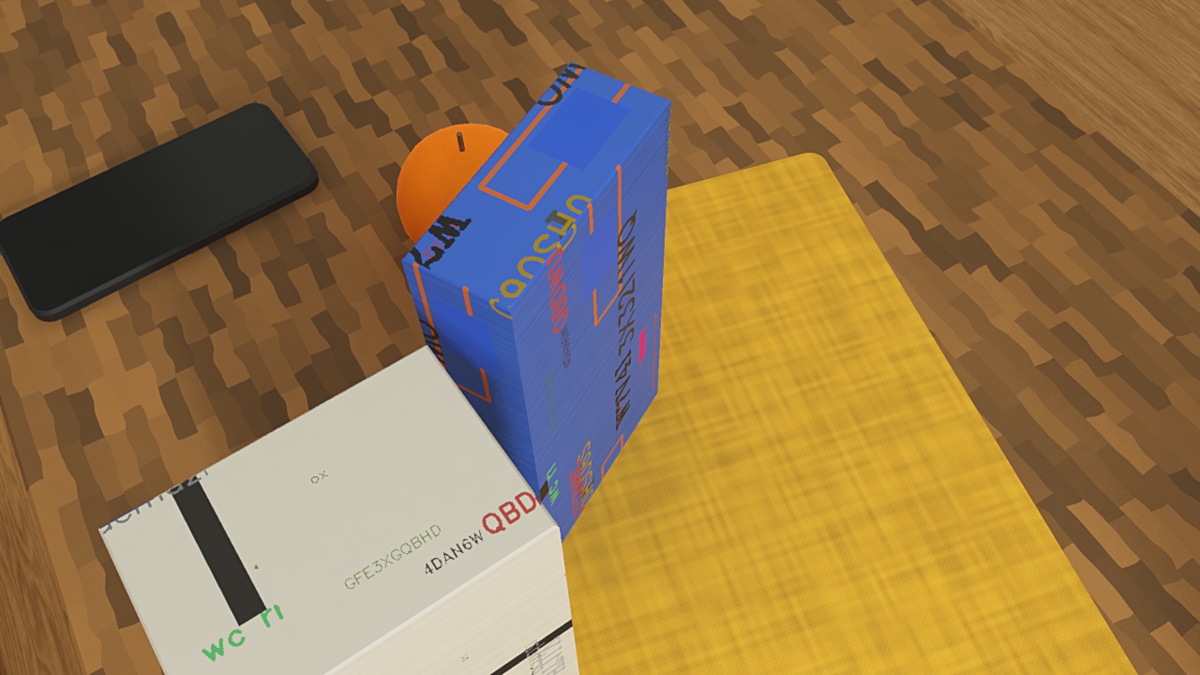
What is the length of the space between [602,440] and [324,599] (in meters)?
0.187

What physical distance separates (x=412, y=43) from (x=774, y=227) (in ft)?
0.784

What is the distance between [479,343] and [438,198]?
17.4cm

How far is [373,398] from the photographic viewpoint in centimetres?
27.7

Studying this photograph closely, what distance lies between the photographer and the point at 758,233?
1.710 ft

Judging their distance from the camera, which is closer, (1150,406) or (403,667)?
(403,667)

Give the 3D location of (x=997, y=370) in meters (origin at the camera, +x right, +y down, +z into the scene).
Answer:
(0.179, 0.015, 0.475)

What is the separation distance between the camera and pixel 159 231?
1.708 ft

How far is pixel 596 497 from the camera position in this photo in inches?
17.53

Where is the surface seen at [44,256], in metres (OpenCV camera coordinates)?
(-0.271, -0.040, 0.513)

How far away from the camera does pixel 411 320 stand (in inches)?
19.60

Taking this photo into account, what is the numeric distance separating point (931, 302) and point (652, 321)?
0.527ft

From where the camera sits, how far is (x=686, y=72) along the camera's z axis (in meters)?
0.586

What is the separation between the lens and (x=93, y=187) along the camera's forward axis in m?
0.537

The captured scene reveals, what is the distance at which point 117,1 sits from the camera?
2.067 ft

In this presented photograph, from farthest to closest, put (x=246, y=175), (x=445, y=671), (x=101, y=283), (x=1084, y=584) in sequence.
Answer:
(x=246, y=175)
(x=101, y=283)
(x=1084, y=584)
(x=445, y=671)

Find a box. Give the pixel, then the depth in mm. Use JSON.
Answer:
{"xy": [556, 283], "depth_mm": 302}

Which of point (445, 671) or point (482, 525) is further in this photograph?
point (445, 671)
